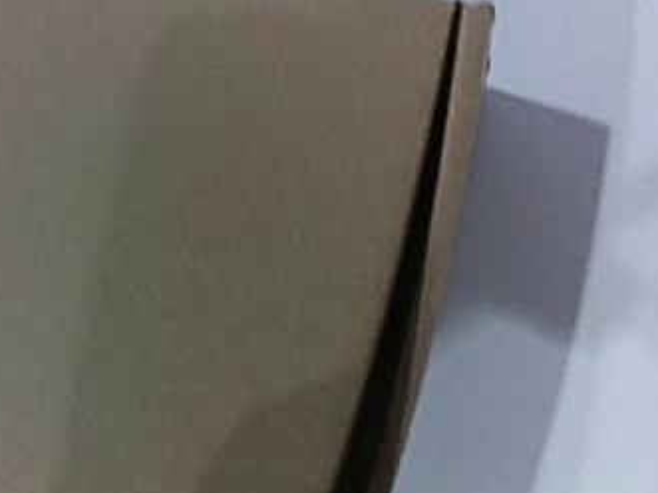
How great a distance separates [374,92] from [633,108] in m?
0.094

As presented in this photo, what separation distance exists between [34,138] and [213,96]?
0.040 m

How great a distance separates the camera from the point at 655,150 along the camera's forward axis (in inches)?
6.65

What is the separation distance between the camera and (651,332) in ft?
0.549

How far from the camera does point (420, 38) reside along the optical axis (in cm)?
11.5

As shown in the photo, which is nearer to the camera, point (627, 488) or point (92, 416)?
point (92, 416)

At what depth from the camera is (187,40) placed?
0.125 meters

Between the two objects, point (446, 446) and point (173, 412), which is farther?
point (446, 446)

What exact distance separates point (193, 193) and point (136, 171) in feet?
0.043

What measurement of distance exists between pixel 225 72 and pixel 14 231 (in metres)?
0.053

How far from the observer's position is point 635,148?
170mm

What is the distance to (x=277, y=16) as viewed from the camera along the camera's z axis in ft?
0.400

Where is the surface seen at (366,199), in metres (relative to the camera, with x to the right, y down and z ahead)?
(0.006, -0.008, 0.112)

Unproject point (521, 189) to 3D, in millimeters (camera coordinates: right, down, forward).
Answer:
(52, -15, 177)

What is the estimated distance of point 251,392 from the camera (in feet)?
0.360

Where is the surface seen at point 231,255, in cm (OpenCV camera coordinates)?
(-1.7, 0.2, 11.5)

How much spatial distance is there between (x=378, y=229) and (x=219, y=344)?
0.107ft

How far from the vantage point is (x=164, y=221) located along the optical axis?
11.9 centimetres

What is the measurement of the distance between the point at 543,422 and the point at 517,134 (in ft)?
0.250

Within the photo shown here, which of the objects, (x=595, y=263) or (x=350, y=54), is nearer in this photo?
(x=350, y=54)

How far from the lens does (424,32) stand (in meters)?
0.115
